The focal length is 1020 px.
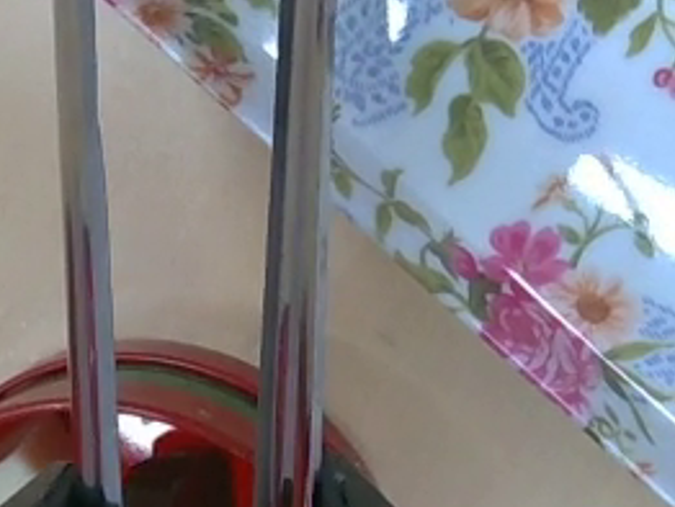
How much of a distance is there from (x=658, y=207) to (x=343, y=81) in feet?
0.209

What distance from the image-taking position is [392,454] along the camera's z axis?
0.701 ft

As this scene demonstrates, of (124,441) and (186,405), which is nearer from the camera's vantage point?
(186,405)

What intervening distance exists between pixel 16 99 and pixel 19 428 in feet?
0.224

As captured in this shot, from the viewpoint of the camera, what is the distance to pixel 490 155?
0.658ft

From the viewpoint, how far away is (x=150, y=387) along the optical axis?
18.9 cm

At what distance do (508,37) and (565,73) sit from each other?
12mm

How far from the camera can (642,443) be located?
0.641ft

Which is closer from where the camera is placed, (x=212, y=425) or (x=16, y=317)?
(x=212, y=425)

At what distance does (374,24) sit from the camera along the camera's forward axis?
0.652 ft

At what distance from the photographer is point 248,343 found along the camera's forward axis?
8.40 inches

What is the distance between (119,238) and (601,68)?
0.328 ft

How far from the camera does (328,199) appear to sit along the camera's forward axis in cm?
20.5

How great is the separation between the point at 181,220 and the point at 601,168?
0.271 ft

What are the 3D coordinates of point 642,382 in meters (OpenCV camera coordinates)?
(0.059, 0.026, 0.204)

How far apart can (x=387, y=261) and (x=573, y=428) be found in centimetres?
5.0

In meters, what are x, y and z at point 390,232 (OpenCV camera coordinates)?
(0.009, -0.003, 0.192)

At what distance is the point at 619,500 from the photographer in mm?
210

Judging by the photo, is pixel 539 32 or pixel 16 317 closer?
pixel 539 32

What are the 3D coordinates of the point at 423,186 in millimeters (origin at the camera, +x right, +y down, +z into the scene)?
(16, -13, 203)

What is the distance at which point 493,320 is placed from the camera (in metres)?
0.193
